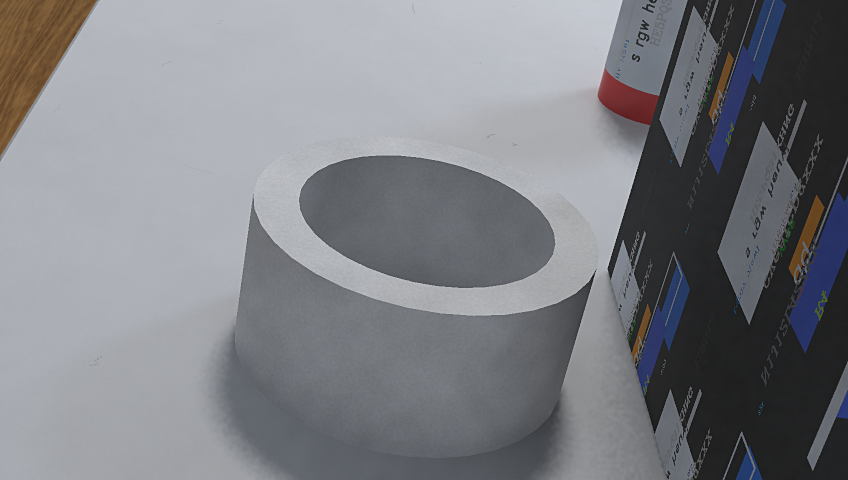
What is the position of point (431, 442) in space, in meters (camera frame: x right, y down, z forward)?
(0.002, 0.056, 0.356)

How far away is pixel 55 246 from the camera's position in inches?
16.36

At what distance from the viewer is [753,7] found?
1.165ft

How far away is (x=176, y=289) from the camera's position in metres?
0.407

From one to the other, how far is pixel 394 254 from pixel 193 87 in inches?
6.15

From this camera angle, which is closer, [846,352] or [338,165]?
[846,352]

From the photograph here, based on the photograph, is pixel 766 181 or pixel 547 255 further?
pixel 547 255

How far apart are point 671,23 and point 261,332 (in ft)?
0.937

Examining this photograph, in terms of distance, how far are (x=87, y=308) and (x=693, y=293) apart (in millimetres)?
180

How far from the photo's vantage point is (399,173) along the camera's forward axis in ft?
1.352

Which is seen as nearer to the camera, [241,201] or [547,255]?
[547,255]

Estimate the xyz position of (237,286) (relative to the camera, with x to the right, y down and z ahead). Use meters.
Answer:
(-0.060, 0.015, 0.415)

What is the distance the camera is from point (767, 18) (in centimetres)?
34.3

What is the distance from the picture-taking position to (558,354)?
366 mm

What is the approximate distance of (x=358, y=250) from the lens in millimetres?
423

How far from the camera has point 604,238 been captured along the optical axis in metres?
0.490

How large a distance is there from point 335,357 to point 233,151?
17.0 cm

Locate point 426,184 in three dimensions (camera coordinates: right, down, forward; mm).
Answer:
(1, -18, 415)

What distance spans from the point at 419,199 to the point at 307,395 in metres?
0.089

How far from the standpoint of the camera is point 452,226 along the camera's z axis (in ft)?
1.380

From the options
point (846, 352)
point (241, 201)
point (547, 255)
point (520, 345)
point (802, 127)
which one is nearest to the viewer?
point (846, 352)

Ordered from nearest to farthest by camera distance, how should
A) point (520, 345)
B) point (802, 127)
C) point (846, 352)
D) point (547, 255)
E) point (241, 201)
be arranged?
point (846, 352)
point (802, 127)
point (520, 345)
point (547, 255)
point (241, 201)

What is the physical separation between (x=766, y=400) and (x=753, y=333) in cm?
2.1
